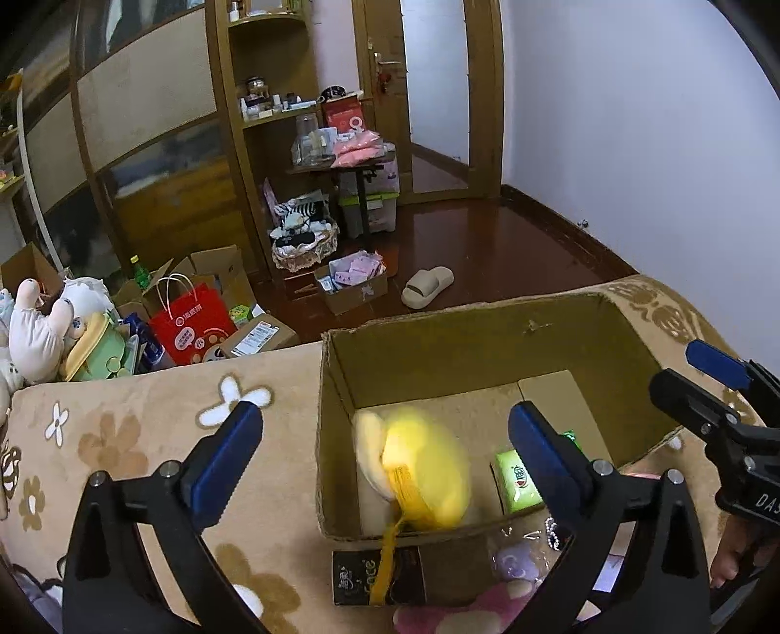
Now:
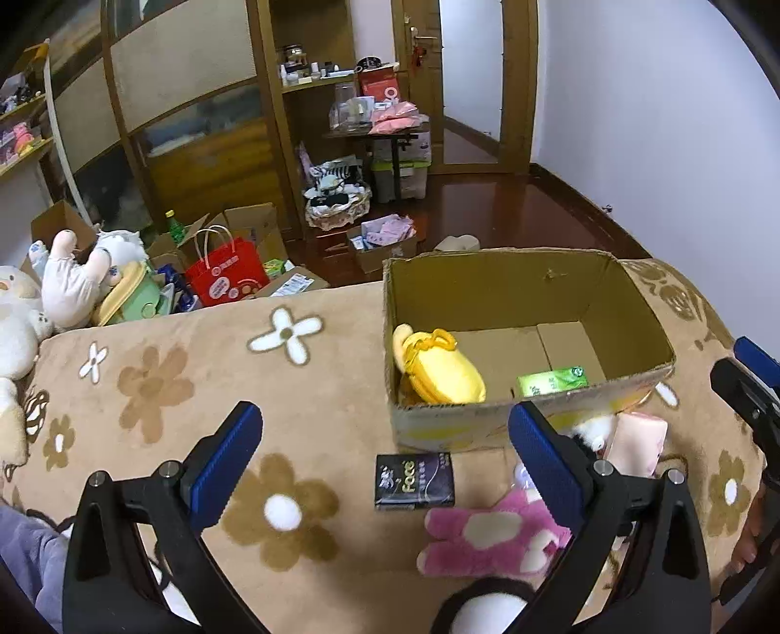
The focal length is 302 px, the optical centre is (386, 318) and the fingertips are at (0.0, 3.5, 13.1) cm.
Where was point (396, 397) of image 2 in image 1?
[336, 519]
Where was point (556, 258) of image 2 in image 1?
[539, 308]
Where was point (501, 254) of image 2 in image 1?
[469, 313]
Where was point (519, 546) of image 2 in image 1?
out of view
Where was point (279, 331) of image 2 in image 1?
[228, 403]
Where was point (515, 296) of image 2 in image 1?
[489, 355]
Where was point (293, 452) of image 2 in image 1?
[246, 544]
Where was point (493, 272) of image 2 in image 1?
[462, 334]
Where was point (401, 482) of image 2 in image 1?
[362, 583]
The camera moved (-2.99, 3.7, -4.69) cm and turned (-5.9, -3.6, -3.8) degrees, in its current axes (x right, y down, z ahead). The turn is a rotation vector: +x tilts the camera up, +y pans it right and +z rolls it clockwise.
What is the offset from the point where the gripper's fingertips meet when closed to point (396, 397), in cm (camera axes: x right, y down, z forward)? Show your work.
In image 1: (336, 519)
Lens distortion: too large to triangulate
Depth by eye: about 18.2 cm
Right of the camera = (x - centre x) * depth / focal length = (396 - 386) * 18.2 / 302 = 0.6 cm
Down from the camera = (y - centre y) * depth / focal length = (397 - 318) * 18.2 / 302 = 4.8 cm
Offset = (right, down, depth) - fingertips = (0.6, 4.8, 18.2) - (0.0, 3.5, 13.1) = (0.6, 1.3, 5.1) cm
Between the fingers? no
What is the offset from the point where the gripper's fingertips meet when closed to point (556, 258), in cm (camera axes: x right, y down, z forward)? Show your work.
In image 1: (539, 308)
Lens distortion: too large to triangulate
Depth by eye: about 25.8 cm
Right of the camera: about 16.8 cm
Down from the camera: about -5.9 cm
Offset = (right, down, depth) - fingertips = (16.8, -5.9, 25.8) - (0.0, 3.5, 13.1) = (16.8, -9.4, 12.7) cm
Between the fingers? no
